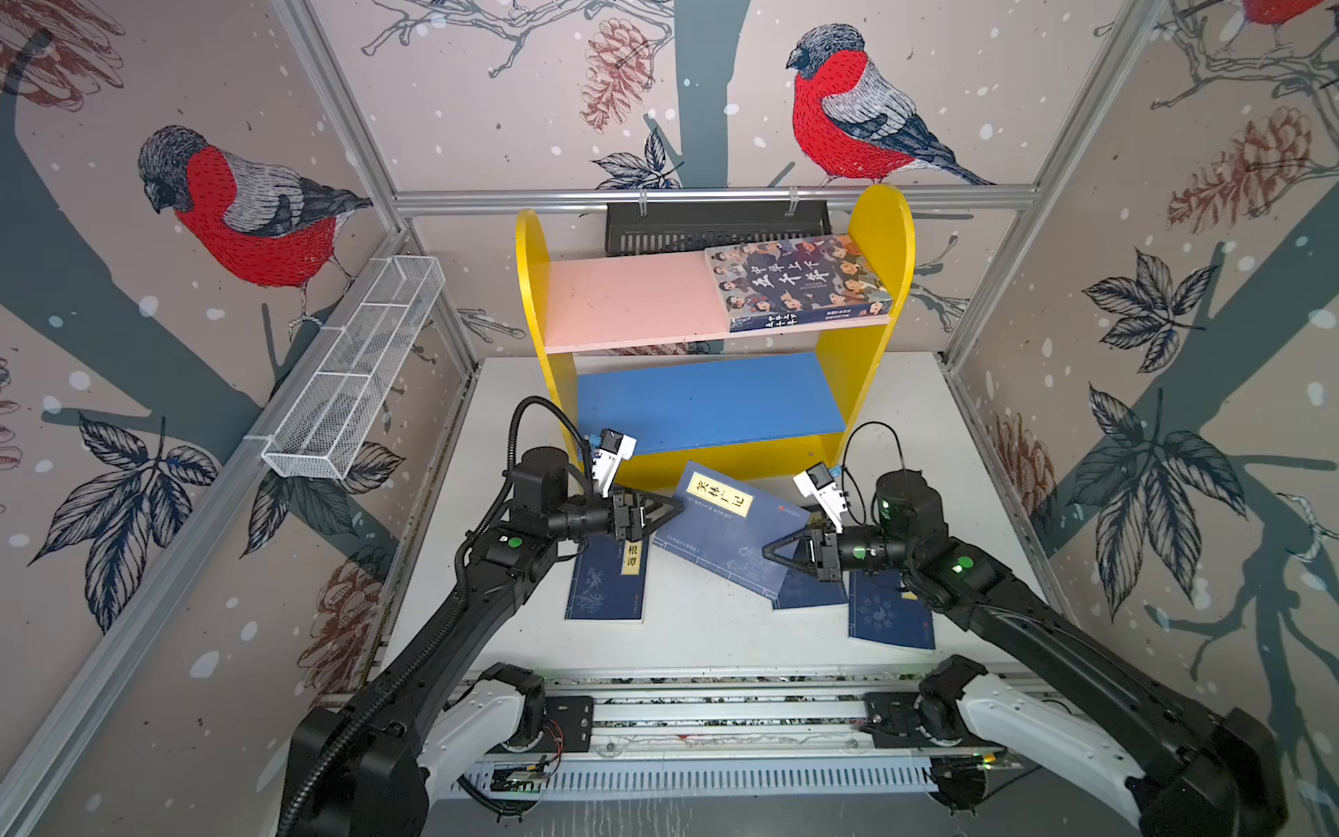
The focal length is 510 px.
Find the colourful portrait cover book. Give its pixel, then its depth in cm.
(807, 280), 73.4 cm
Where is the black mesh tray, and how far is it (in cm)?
(664, 228), 96.2 cm
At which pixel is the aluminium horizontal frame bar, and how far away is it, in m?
(416, 201), 0.926 m
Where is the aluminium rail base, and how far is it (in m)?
(715, 732), 0.746 m
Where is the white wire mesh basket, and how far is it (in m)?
(325, 427), 0.715 m
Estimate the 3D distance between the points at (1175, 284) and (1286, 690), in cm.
49.2
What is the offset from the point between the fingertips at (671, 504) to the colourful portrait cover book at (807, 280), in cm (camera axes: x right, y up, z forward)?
19.8, 32.5, -0.2
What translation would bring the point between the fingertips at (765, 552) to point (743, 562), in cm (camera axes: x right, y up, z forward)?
-3.1, -1.1, -0.6
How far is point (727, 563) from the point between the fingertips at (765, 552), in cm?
5.5
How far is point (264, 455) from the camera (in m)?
0.630
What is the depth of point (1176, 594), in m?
0.684
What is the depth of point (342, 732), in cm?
39.1
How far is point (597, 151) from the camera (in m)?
0.906
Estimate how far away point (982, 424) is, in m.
1.156
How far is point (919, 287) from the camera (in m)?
1.125
